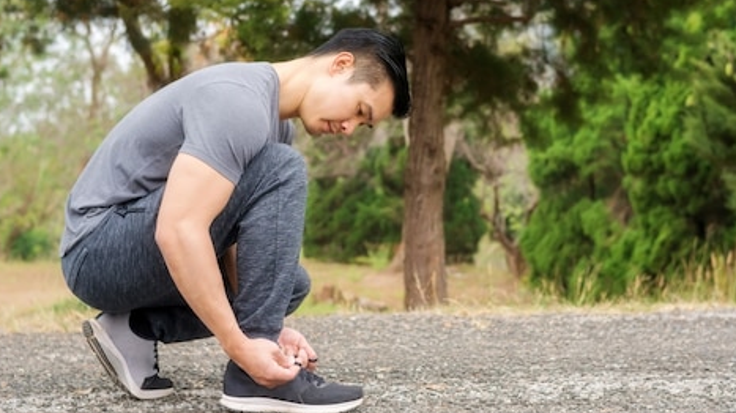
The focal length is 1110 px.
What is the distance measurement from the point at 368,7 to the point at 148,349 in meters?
6.30

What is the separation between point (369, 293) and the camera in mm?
17119

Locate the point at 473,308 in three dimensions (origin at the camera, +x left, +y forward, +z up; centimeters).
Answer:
(-52, 544, -50)

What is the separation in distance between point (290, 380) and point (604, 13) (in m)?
6.46

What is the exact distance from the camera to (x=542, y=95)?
956 centimetres

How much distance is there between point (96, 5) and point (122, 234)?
24.7ft

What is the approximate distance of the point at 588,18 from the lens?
8593 millimetres

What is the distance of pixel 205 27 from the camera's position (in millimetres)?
9525

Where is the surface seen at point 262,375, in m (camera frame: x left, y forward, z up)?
(0.24, 2.51, -0.38)

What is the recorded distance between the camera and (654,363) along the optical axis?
344 centimetres

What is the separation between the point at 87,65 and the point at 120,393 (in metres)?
21.6

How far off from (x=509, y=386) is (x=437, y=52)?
19.5 ft

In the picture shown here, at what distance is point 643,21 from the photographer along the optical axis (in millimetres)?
8684

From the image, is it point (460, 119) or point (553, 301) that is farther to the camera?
point (460, 119)

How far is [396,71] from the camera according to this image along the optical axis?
2524 millimetres

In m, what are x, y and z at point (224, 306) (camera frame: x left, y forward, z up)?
(0.30, 2.36, -0.21)

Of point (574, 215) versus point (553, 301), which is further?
point (574, 215)

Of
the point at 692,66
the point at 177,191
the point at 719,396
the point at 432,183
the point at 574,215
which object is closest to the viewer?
the point at 177,191

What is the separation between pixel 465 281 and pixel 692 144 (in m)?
7.42

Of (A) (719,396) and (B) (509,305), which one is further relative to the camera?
(B) (509,305)

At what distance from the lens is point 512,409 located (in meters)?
2.66

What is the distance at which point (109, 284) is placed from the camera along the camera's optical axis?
2.57 metres

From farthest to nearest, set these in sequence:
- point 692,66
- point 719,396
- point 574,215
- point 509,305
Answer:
point 574,215, point 692,66, point 509,305, point 719,396
